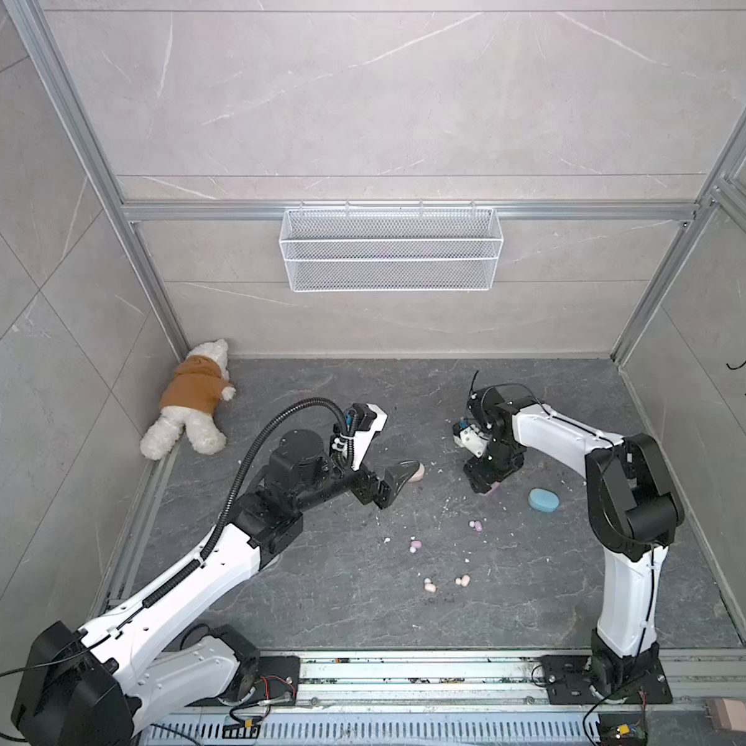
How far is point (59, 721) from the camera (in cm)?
41.4
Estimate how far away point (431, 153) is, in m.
0.86
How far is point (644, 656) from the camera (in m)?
0.64
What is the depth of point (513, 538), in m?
0.91
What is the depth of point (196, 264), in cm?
105.9
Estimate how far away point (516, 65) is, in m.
0.76
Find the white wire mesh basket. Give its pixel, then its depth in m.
(473, 237), 0.941 m
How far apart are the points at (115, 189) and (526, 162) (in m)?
0.81
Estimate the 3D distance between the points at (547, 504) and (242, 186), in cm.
89.6
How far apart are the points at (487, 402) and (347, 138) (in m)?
0.55
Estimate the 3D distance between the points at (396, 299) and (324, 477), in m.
0.62
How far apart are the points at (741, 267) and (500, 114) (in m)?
0.54
